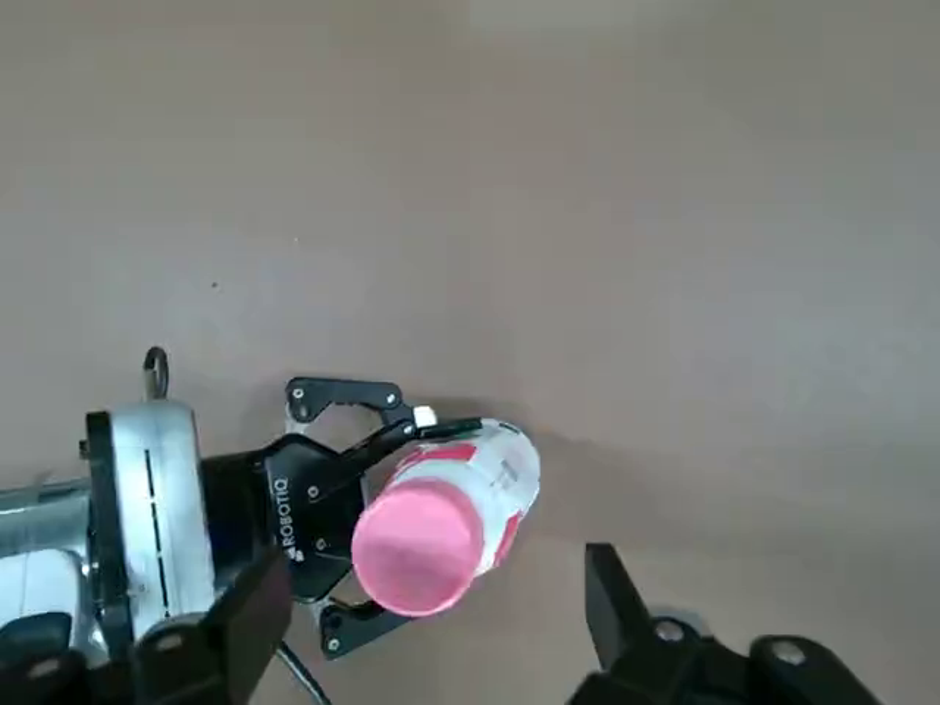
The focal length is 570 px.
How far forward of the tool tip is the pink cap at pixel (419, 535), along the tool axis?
19 millimetres
